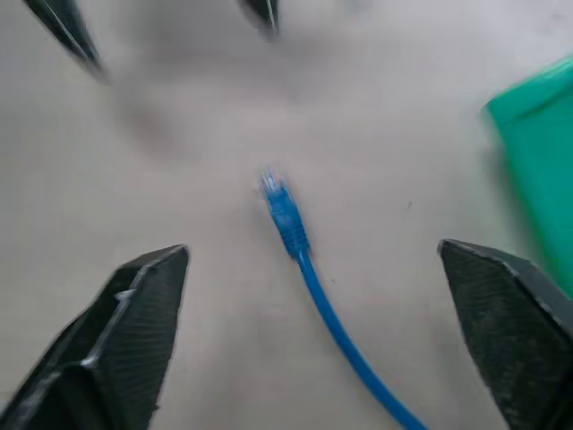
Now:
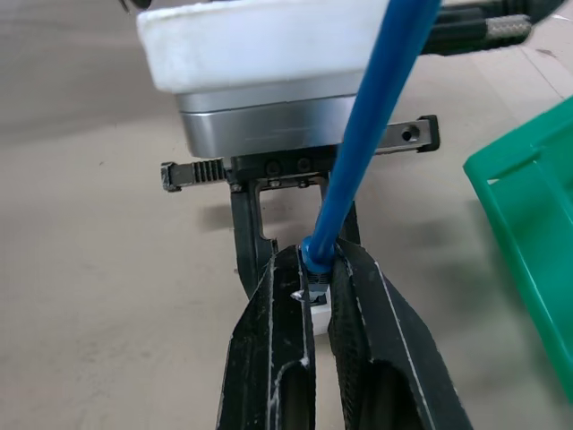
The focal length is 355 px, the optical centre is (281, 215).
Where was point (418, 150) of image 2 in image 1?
moved
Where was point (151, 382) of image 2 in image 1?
hidden
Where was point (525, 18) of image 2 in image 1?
out of view
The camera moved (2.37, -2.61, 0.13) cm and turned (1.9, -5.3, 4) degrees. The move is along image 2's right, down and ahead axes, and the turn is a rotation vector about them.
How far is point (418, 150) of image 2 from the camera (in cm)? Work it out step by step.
Match in image 1: it moved, so can't triangulate
Estimated depth ~ 14.5 cm
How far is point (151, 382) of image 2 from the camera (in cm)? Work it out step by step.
Match in image 1: hidden, so can't triangulate
Estimated depth ~ 13.9 cm
